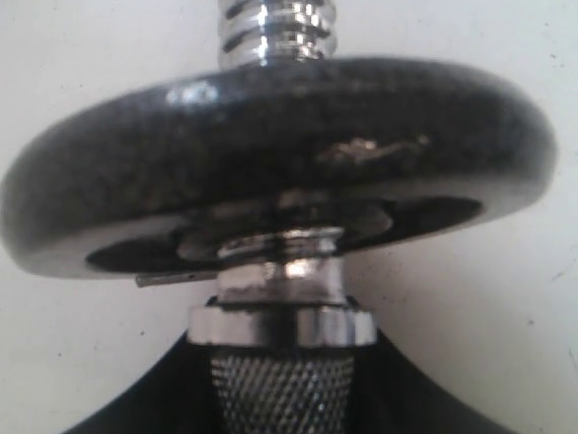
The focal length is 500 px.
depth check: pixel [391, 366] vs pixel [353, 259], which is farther pixel [353, 259]
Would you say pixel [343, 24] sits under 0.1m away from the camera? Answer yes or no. no
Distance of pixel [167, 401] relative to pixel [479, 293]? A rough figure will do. 0.08m
